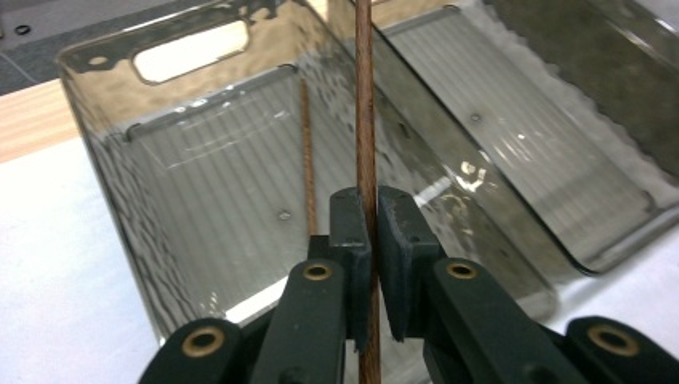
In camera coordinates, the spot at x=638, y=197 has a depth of 10 in.
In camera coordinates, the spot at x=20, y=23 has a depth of 51 in.
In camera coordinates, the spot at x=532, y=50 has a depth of 12 in.
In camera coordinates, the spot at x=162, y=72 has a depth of 10 in.
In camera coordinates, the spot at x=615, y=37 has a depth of 10 in.
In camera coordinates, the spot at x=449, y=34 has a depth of 13 in.
